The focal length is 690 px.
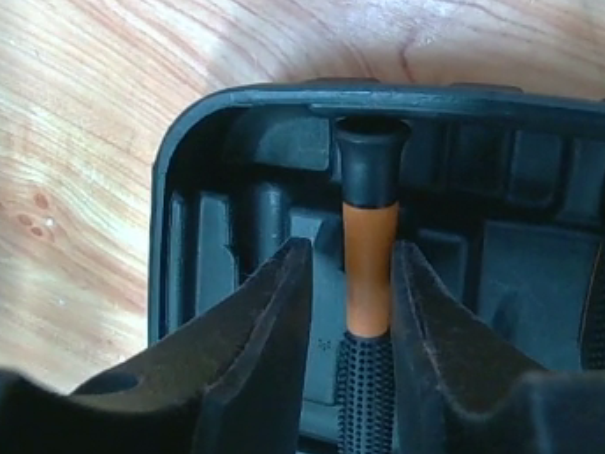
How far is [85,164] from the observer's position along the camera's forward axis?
0.213m

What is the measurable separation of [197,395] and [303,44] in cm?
11.7

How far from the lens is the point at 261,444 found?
0.324 ft

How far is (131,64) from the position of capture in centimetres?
19.3

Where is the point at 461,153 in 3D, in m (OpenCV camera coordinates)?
(0.036, -0.017, 0.152)

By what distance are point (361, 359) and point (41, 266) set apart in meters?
0.126

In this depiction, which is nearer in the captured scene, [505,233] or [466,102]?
[466,102]

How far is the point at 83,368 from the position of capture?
9.69 inches

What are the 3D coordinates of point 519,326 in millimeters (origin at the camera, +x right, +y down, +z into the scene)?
(49, 23, 153)

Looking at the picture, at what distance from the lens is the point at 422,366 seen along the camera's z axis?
0.276 feet

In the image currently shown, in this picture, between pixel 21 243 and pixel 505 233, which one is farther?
pixel 21 243

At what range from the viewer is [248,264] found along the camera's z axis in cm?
17.4

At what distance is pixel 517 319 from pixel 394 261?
38 millimetres

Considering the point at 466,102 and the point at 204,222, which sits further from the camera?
the point at 204,222

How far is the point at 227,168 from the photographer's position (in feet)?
0.553

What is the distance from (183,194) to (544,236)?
0.083 meters

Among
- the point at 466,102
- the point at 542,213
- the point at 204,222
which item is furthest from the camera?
the point at 204,222

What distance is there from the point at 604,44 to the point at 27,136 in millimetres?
169

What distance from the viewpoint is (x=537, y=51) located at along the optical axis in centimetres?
14.8

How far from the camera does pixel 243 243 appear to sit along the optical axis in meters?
0.172

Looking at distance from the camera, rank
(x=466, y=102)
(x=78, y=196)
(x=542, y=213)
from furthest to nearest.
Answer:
(x=78, y=196) > (x=542, y=213) > (x=466, y=102)

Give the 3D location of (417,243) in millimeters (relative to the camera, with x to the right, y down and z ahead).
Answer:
(26, 4, 153)

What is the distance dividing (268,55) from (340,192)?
0.043 m
